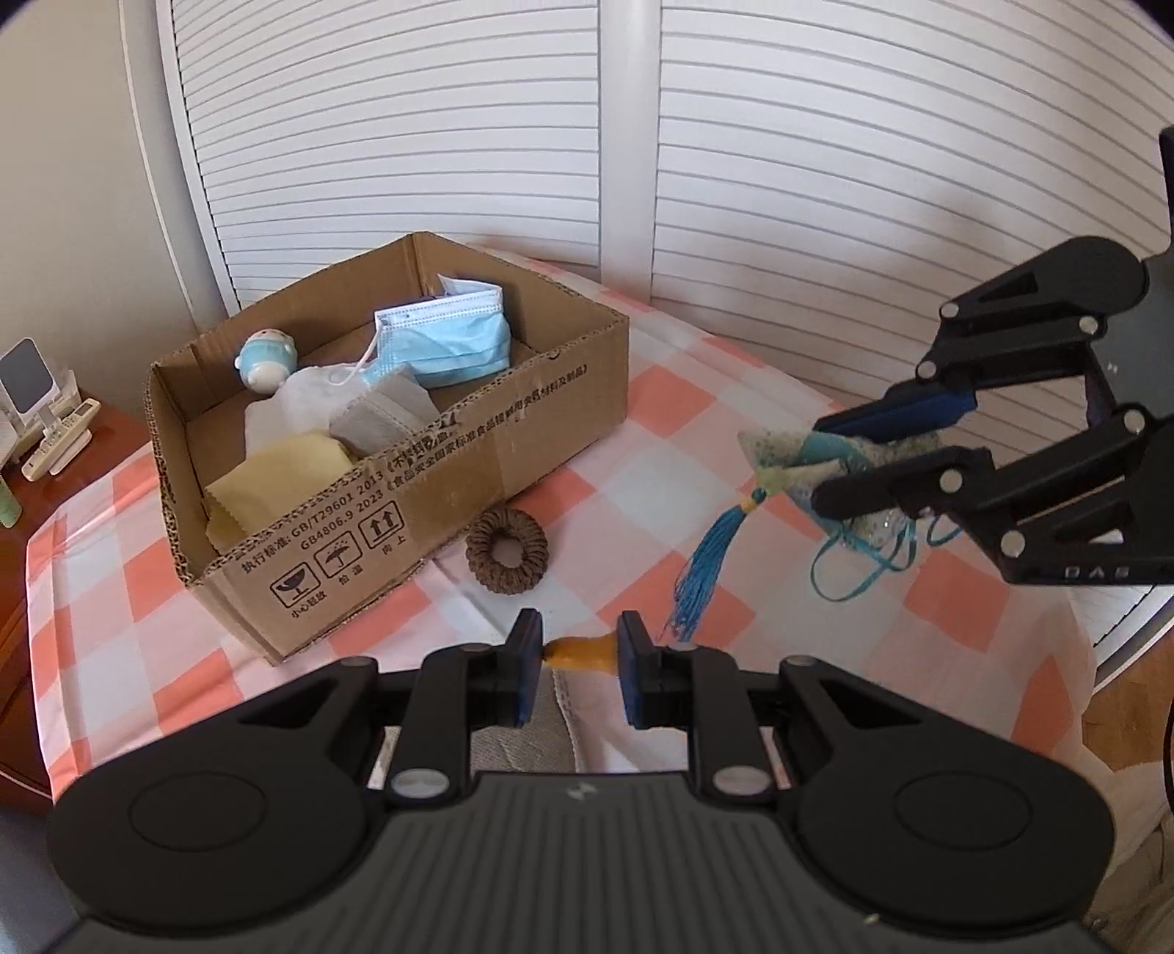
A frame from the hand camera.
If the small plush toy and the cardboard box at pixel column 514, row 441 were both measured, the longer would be the cardboard box.
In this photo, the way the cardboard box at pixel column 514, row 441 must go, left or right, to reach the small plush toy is left.
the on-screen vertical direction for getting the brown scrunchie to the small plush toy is up
